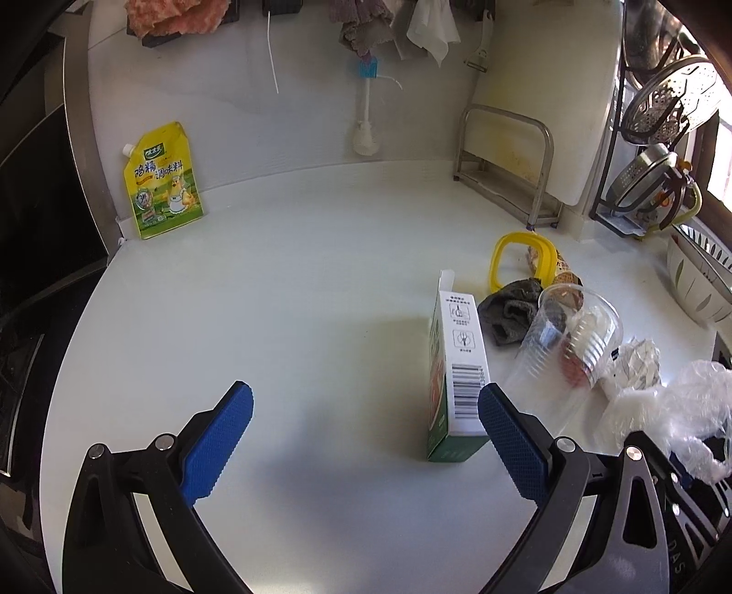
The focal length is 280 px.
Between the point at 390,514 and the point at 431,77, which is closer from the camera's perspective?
the point at 390,514

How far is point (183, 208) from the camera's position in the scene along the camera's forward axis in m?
0.36

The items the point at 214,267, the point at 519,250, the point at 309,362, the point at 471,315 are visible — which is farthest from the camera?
the point at 519,250

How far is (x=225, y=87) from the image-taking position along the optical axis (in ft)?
0.94

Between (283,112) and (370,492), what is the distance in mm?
483

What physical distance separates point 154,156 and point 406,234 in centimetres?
41.7

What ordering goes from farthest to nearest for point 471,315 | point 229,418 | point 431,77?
1. point 431,77
2. point 471,315
3. point 229,418

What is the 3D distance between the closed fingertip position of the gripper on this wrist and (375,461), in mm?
62

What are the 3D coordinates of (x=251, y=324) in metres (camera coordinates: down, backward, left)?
(0.016, -0.228, 0.099)

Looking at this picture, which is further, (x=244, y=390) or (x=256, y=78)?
(x=256, y=78)

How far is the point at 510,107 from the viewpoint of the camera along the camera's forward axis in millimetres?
325

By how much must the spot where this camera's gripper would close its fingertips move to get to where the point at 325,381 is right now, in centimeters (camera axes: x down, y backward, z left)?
(1.9, -6.0, 2.9)

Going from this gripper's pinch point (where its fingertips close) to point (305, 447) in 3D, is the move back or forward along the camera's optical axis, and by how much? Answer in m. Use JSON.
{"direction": "forward", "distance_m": 0.024}

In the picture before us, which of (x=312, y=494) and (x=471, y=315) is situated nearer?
(x=312, y=494)

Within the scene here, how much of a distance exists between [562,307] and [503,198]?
1.093ft

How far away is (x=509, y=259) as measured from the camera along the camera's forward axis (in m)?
0.31

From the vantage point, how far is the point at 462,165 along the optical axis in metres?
0.49

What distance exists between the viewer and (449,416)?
120 millimetres

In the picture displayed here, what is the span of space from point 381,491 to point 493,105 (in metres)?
0.55

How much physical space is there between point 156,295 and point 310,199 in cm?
27.4

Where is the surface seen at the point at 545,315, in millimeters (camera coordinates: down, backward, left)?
(6, -149, -111)

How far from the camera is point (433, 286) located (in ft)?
0.87

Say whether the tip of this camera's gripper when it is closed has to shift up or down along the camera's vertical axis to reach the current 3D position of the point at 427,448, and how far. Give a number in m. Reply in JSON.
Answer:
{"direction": "down", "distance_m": 0.053}

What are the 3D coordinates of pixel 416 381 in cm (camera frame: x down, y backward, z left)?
(5.3, -19.1, -3.5)

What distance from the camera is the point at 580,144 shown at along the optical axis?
240 mm

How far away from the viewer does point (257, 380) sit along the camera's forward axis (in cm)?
18.9
